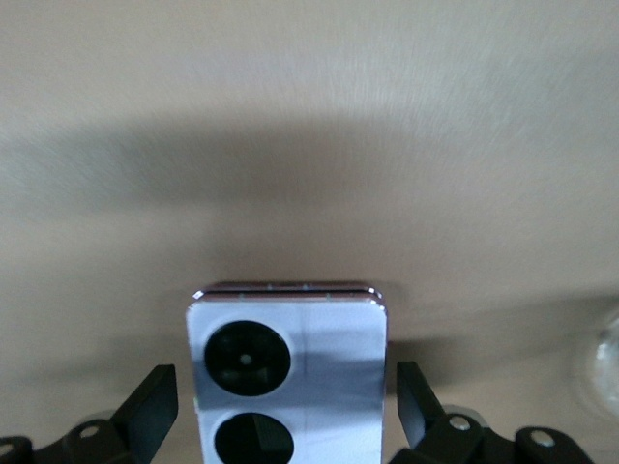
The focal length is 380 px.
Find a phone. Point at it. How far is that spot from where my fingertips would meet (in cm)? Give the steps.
Where the fingertips would meet: at (287, 369), depth ≈ 16.4 cm
Phone: at (288, 353), depth ≈ 14.4 cm
Forward = object depth − fingertip depth = 14.4 − 16.4 = -2.0 cm
Right of the fingertips ≈ 0.2 cm
Down from the fingertips ≈ -1.4 cm
Distance = √(forward² + right² + down²) = √((-2.0)² + 0.2² + (-1.4)²) = 2.4 cm
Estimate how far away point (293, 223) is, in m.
0.144
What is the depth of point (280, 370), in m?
0.146
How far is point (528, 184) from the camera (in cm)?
13.8
